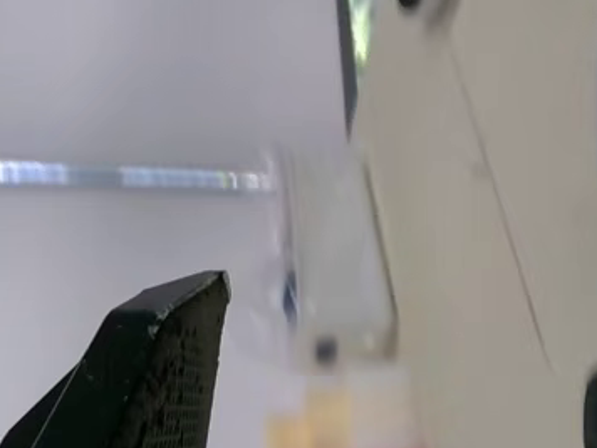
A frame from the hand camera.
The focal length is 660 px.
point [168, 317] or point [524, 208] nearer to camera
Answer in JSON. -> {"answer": "point [168, 317]"}
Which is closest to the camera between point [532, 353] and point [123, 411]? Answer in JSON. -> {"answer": "point [123, 411]"}
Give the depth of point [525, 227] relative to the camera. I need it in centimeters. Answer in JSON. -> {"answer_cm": 35.3}
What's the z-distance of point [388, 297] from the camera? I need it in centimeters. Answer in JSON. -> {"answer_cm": 63.1}
